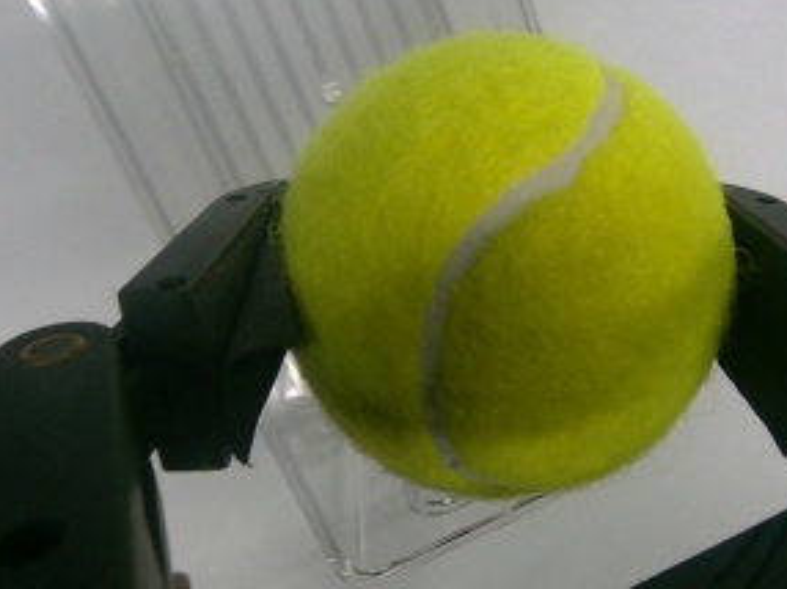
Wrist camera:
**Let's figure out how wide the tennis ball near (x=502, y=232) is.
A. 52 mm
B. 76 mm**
A

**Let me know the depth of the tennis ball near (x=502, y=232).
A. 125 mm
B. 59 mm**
B

